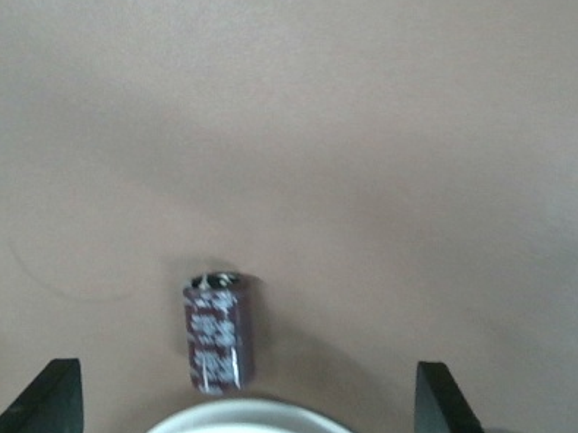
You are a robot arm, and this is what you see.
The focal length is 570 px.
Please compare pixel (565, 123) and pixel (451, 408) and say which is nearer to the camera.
pixel (451, 408)
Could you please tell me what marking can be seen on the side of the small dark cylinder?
It has several lines of pale printed text on its side.
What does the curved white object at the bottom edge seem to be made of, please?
Possibly plastic or ceramic
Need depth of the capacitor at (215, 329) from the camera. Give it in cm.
roughly 24.9 centimetres
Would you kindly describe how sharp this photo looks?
Somewhat soft and blurry
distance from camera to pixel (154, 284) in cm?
roughly 27.4 centimetres
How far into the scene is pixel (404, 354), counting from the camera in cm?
roughly 27.2 centimetres
